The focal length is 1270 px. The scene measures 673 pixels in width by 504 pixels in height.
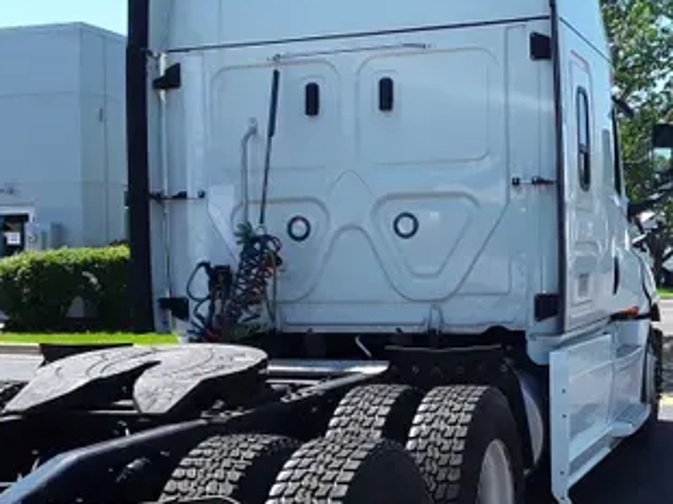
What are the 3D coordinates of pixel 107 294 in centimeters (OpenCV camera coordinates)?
(-407, 76, 2279)

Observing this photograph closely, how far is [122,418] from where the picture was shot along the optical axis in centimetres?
496

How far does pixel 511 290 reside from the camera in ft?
22.7

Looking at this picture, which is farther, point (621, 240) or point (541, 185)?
point (621, 240)

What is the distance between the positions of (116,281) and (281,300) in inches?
634

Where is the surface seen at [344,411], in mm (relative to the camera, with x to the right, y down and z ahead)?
(32, 676, 5371)

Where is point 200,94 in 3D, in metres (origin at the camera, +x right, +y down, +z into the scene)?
(-0.79, -0.91, 7.48)

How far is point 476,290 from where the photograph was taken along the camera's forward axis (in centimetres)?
700

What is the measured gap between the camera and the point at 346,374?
632 cm

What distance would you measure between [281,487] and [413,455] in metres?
1.32

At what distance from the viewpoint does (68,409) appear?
16.3 feet

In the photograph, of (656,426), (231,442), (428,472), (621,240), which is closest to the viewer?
(231,442)

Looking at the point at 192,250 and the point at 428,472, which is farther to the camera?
the point at 192,250

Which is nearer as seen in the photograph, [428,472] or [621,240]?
[428,472]

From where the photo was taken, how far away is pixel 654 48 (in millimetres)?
19599

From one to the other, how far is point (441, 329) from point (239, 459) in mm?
3212

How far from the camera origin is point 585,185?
747 cm

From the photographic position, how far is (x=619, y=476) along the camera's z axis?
29.6 feet

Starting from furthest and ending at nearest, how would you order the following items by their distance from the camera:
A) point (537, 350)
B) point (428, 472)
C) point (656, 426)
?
point (656, 426) > point (537, 350) > point (428, 472)

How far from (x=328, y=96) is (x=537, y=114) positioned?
120 cm

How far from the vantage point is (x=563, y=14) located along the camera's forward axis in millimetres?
7017

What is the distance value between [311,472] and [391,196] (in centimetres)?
350

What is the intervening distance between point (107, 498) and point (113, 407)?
3.44 ft
